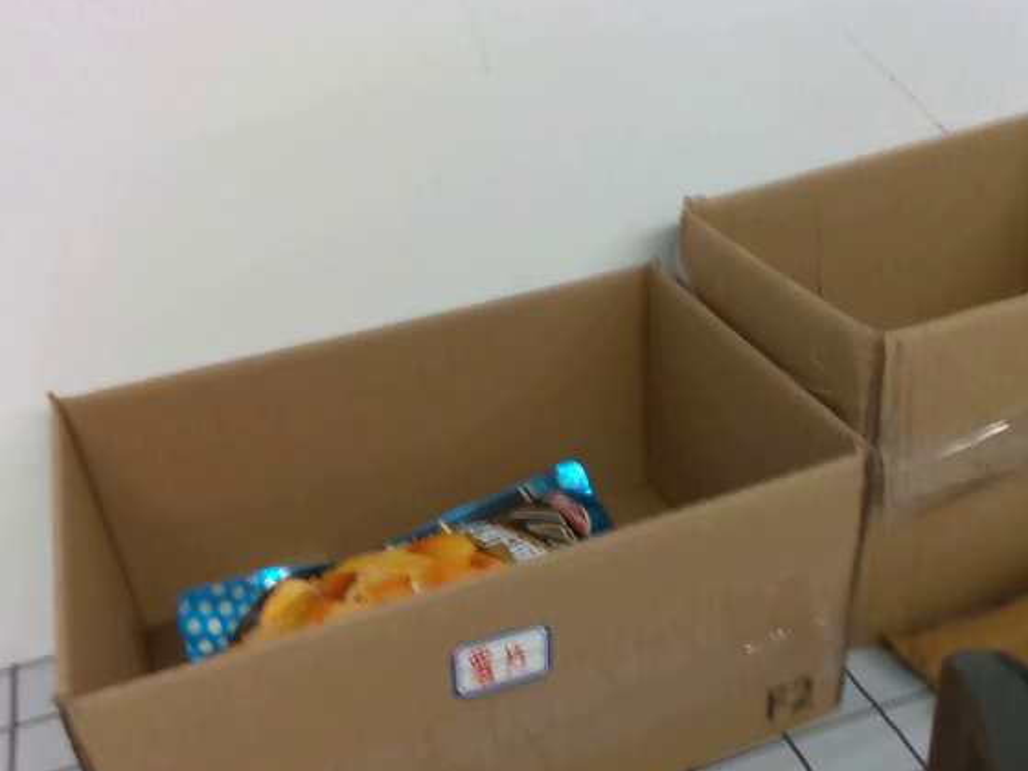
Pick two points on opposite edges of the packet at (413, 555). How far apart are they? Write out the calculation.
Physical size: about 22.4 cm
Endpoints: (183, 635), (595, 493)
Apparent size = sqrt((595 - 183)^2 + (635 - 493)^2) = 436 px
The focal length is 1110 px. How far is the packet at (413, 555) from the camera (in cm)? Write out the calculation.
Distance = focal length * physical size / apparent size = 1110 * 22.4 / 436 = 57.0 cm
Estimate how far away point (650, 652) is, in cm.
44.6
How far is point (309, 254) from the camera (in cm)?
54.1
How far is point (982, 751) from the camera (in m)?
0.092
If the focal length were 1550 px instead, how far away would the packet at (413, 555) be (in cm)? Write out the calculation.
Distance = focal length * physical size / apparent size = 1550 * 22.4 / 436 = 79.6 cm
